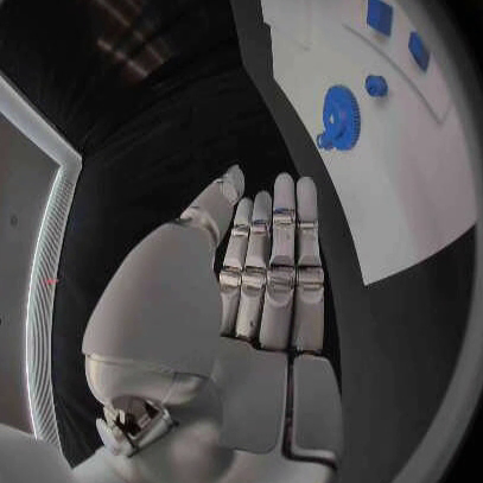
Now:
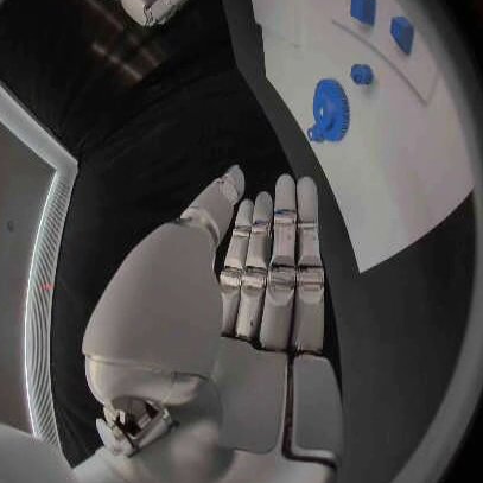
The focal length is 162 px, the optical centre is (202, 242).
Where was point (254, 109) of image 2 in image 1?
[260, 110]
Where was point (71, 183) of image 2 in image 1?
[75, 179]
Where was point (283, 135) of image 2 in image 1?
[289, 139]
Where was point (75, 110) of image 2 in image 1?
[79, 107]
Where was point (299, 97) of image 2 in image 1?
[308, 101]
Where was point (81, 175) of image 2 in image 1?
[84, 171]
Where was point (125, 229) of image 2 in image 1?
[127, 227]
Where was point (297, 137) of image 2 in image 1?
[304, 141]
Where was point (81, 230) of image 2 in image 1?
[83, 227]
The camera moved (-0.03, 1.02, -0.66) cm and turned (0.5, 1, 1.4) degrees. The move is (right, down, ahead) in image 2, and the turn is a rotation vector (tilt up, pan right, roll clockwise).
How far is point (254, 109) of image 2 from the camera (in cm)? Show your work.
Match in image 1: (260, 110)
Lens distortion: too large to triangulate
Estimated depth ≈ 78.4 cm
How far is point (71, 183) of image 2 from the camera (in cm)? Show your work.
Match in image 1: (75, 179)
Lens distortion: too large to triangulate
Estimated depth ≈ 125.1 cm
